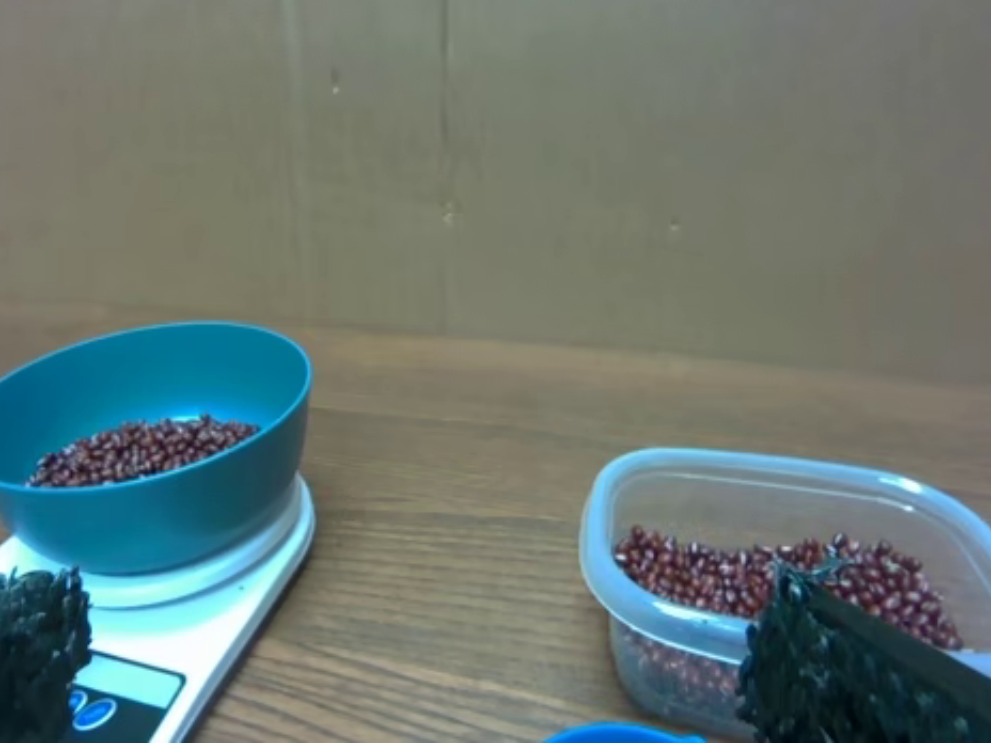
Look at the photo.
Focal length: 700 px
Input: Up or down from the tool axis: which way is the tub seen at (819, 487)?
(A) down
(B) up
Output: A
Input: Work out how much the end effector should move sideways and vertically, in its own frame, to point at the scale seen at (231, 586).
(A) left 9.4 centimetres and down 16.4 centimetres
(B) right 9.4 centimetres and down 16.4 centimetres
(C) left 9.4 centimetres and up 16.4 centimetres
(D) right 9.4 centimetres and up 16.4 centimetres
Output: A
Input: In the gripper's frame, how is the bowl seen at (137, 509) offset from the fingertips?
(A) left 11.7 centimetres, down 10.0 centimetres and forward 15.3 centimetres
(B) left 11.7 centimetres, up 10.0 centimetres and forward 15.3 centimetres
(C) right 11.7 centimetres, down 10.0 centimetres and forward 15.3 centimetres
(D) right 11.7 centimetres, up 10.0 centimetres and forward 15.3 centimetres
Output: A
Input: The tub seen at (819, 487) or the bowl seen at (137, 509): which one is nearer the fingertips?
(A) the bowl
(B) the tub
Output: A
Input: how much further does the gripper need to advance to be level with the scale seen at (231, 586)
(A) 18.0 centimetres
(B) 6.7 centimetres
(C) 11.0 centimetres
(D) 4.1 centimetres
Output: A
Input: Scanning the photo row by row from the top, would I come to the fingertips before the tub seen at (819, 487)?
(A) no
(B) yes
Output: A
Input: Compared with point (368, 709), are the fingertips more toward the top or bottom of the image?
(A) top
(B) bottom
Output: A
